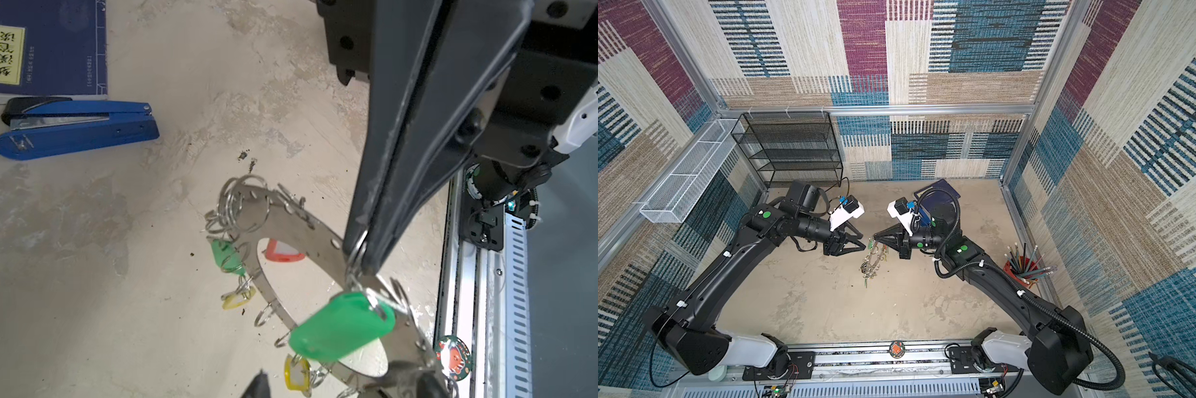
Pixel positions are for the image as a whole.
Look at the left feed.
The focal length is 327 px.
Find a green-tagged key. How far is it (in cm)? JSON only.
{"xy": [342, 330], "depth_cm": 10.8}
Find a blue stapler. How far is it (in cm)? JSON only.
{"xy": [75, 128], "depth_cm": 37.0}
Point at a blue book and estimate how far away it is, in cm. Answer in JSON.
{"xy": [38, 37], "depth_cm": 42.7}
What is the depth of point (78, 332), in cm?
32.0
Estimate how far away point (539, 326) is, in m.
0.460
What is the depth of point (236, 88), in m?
0.493
